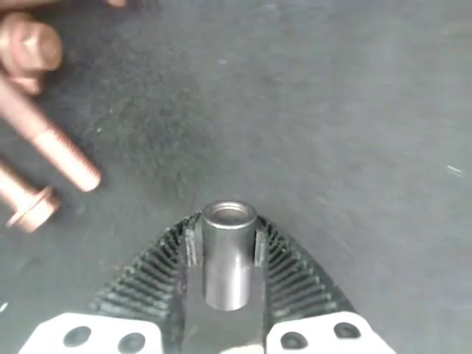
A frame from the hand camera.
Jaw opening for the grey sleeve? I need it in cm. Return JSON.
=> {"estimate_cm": 1.8}
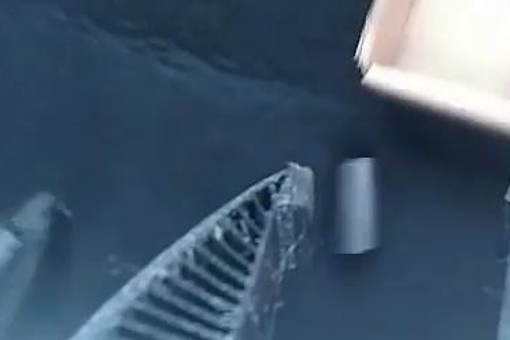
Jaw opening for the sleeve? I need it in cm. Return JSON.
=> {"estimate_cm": 1.7}
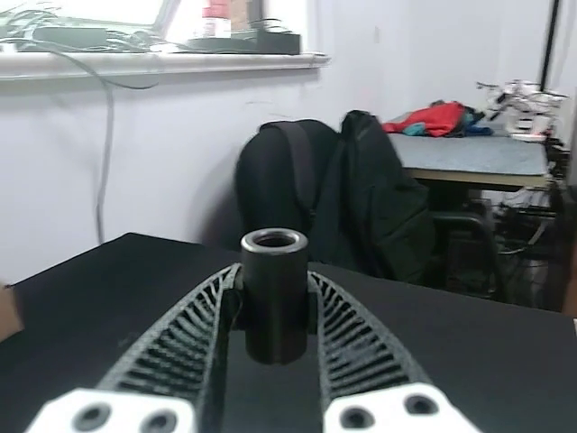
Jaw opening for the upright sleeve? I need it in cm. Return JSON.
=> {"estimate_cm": 2.0}
